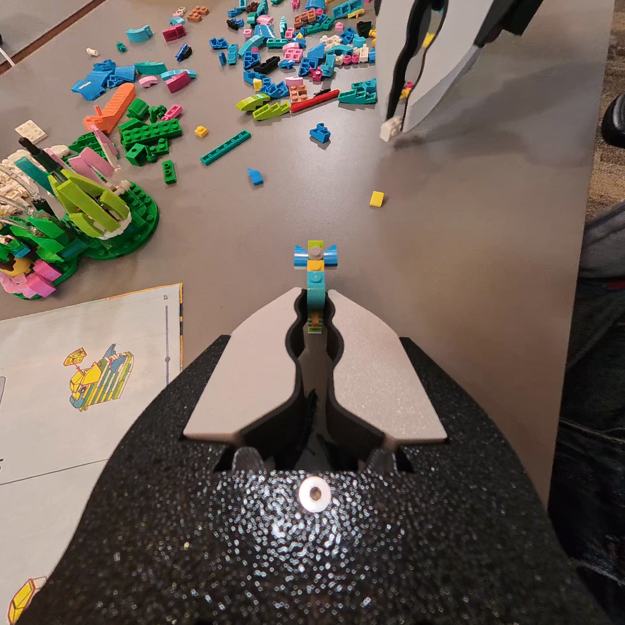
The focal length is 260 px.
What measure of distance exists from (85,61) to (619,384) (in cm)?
60.3

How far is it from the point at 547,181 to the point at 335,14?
291 mm

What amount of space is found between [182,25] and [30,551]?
467 mm

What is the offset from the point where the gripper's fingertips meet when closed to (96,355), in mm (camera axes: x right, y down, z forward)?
(-132, 36, 16)

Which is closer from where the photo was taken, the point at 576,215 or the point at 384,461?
the point at 384,461

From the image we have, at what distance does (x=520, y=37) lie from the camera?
25.4 cm

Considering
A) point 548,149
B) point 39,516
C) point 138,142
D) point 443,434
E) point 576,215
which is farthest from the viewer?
point 138,142

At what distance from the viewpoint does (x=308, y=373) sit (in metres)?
0.15

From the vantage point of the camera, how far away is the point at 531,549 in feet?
0.15

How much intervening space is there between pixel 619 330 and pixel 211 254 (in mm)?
349

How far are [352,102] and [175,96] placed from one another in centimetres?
17.3

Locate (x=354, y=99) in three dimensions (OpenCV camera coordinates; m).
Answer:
(0.036, -0.187, 0.231)

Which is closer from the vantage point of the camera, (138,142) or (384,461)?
(384,461)

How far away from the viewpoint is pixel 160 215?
0.20m

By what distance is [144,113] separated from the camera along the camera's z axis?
244mm

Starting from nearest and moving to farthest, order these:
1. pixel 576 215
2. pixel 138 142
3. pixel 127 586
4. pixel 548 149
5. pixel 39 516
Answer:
pixel 127 586
pixel 39 516
pixel 576 215
pixel 548 149
pixel 138 142

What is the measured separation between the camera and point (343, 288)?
0.17 meters

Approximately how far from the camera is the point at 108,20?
327 mm

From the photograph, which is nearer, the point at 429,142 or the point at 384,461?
the point at 384,461

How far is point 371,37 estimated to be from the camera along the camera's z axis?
0.895 ft

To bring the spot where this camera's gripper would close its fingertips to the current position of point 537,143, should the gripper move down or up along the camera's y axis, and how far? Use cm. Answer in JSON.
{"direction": "up", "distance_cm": 12.0}

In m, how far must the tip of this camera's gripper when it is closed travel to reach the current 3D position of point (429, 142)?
0.17

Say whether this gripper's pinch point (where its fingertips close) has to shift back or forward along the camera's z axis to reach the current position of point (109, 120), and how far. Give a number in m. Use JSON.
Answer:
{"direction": "forward", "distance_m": 0.096}

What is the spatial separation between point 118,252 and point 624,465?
14.51 inches

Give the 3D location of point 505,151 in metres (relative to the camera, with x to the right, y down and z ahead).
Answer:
(0.147, -0.123, 0.200)

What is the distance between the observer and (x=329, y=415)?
74 mm

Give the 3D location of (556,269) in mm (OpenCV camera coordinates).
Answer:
(150, -26, 161)
